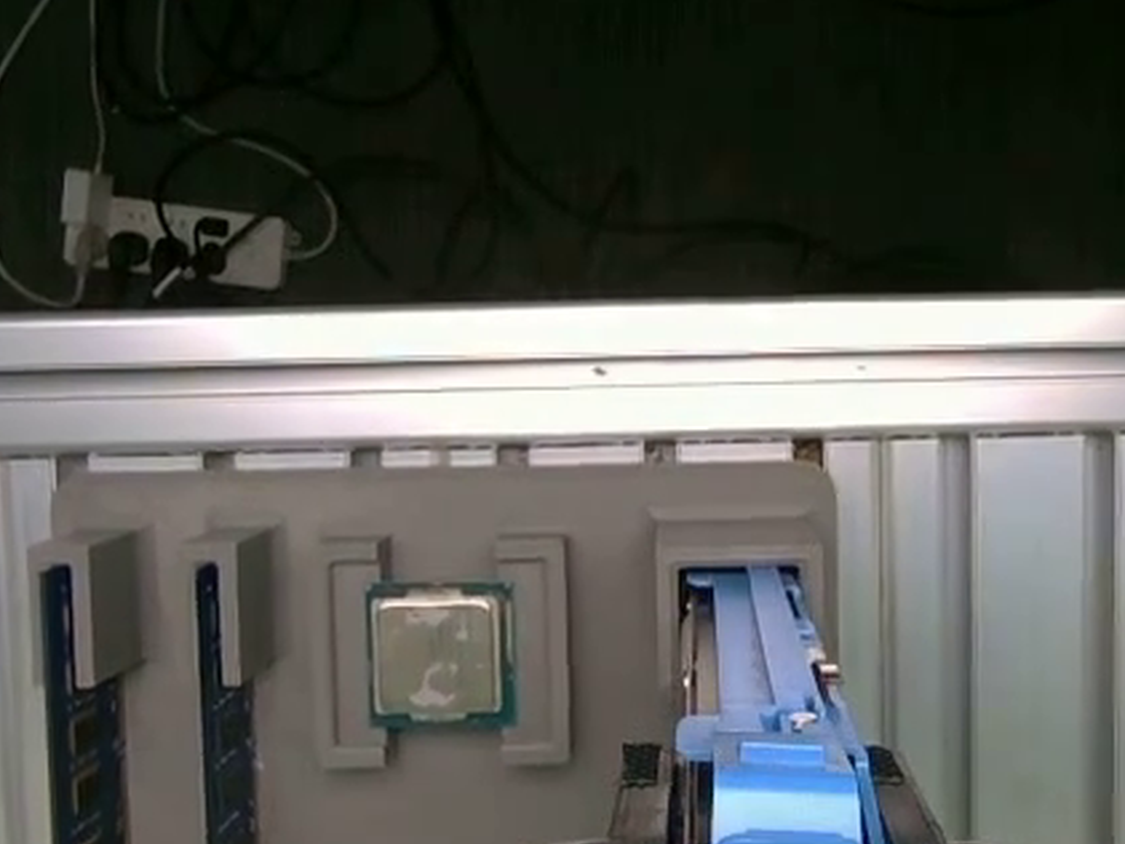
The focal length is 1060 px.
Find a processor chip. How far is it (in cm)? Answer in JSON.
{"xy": [436, 639], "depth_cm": 26.8}
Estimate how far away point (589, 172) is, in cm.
110.1
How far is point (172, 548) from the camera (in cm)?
27.7
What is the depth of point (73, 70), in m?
1.102
